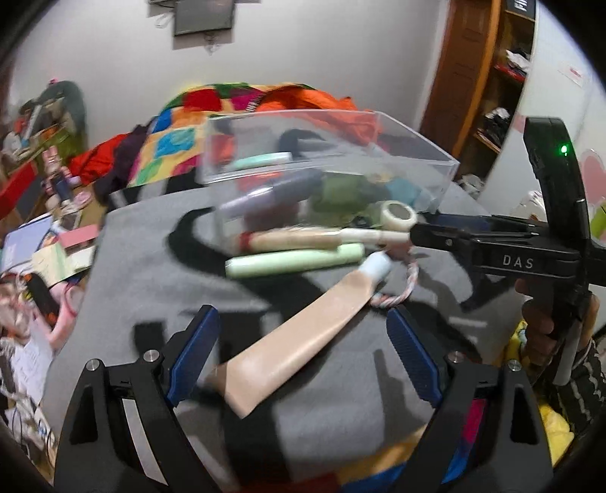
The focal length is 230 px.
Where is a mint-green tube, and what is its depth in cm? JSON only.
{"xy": [295, 261], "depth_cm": 17.6}
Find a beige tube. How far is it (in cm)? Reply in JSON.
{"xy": [260, 370], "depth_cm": 11.5}
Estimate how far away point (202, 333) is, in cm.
8.9
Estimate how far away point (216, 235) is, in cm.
20.3
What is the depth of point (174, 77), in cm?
110.7
